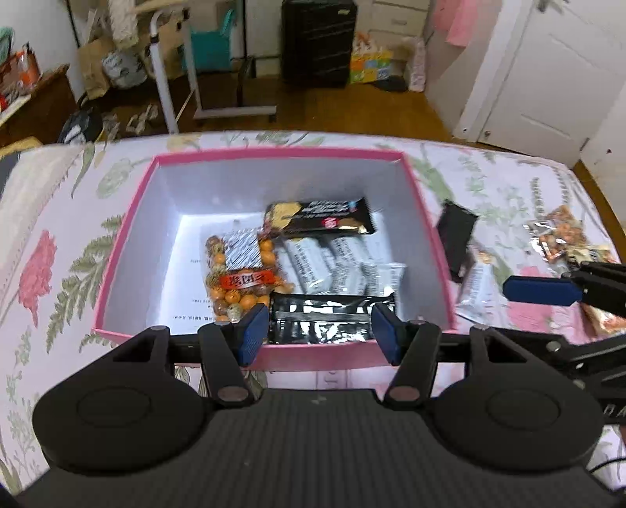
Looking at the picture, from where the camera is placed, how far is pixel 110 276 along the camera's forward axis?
0.674ft

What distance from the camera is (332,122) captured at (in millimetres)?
1268

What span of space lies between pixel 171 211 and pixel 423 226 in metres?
0.30

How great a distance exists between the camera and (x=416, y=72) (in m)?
1.46

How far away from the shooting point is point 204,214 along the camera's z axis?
1.221 feet

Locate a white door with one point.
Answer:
[548, 78]

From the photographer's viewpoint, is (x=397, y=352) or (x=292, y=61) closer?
(x=397, y=352)

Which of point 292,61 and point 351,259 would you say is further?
point 292,61

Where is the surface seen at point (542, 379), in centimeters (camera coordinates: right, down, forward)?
(5.9, 3.6, 5.2)

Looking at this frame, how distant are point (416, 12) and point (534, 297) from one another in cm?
179.8

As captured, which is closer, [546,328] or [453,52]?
[546,328]

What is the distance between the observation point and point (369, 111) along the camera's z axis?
53.23 inches

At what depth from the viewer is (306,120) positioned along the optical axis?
1.26 meters

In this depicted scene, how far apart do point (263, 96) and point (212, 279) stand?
4.415 feet

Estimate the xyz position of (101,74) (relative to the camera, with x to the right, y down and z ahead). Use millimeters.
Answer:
(-1131, -883, 1031)

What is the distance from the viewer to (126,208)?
14.68 inches

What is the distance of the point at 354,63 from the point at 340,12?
14.53 inches

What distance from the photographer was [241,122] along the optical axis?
1212 millimetres
